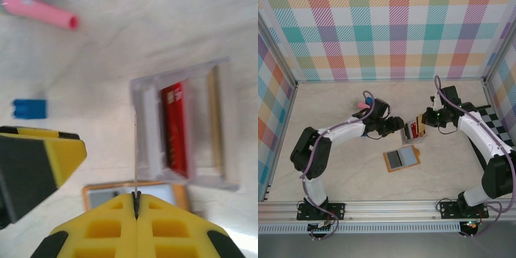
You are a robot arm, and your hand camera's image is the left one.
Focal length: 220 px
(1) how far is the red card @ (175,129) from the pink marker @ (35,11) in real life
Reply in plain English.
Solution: Somewhere around 27.9 centimetres.
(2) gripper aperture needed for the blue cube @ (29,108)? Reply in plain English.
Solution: Close to 3.0 centimetres.
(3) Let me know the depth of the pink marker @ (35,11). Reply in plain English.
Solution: Close to 32.6 centimetres.
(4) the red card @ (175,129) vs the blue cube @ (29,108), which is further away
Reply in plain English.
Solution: The blue cube is the farther one.
